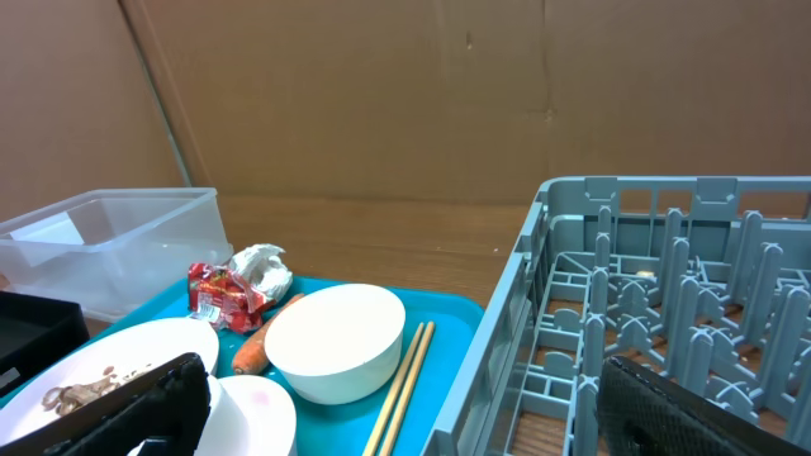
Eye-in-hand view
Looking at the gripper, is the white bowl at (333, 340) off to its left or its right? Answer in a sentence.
To bring the tool in line with the white bowl at (333, 340), nudge it left.
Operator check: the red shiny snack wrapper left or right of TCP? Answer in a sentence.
For alignment with the red shiny snack wrapper, the direction of travel is left.
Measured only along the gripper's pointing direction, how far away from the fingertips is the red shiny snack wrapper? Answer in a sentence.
Projected onto the approach axis, the distance from the fingertips to the red shiny snack wrapper comes to 30.5 cm.
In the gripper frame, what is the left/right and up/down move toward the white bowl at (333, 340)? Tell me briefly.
Go 5.8 cm to the left and 15.9 cm down.
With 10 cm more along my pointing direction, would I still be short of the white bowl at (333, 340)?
yes
